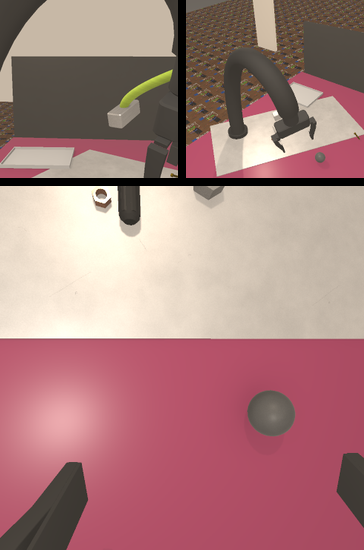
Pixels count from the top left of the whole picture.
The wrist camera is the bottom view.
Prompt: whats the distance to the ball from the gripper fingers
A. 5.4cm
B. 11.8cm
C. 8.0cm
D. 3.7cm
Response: B

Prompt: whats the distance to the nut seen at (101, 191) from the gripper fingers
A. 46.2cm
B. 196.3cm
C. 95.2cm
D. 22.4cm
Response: D

